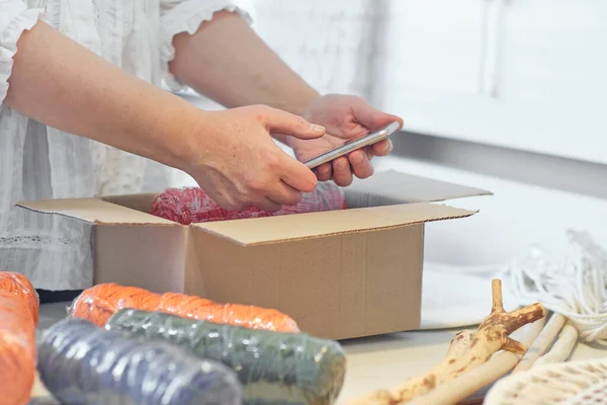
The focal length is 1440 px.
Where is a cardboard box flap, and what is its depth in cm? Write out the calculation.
Location: (328, 223)
Edge pixels: (192, 225), (471, 211)
Apparent span = √((471 − 192)² + (225 − 211)²) = 279 px
True span ≈ 27.3 cm
Depth = focal length × true span / apparent span = 1440 × 27.3 / 279 = 140.9 cm
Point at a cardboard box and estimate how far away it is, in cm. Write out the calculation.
Location: (283, 253)
Edge pixels: (20, 205), (473, 213)
Apparent span = √((473 − 20)² + (213 − 205)²) = 453 px
True span ≈ 45.7 cm
Depth = focal length × true span / apparent span = 1440 × 45.7 / 453 = 145.3 cm
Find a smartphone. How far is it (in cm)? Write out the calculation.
Location: (353, 145)
Edge pixels: (306, 165), (400, 126)
Apparent span = √((400 − 306)² + (165 − 126)²) = 102 px
True span ≈ 11.1 cm
Depth = focal length × true span / apparent span = 1440 × 11.1 / 102 = 156.7 cm
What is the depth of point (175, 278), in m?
1.423
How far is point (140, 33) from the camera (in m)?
1.730
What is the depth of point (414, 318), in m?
1.535
